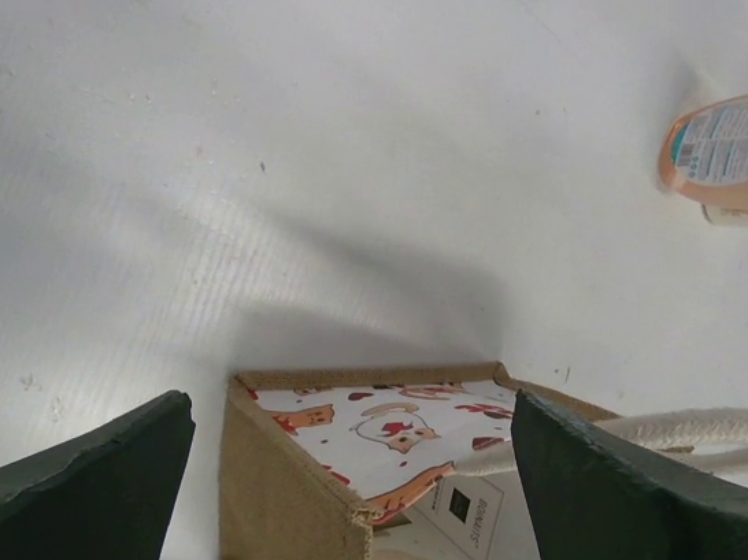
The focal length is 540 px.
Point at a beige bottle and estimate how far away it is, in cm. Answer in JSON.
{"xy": [725, 156], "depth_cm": 40.8}
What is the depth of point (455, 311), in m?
0.387
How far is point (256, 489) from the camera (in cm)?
28.3
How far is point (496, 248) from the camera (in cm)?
39.0
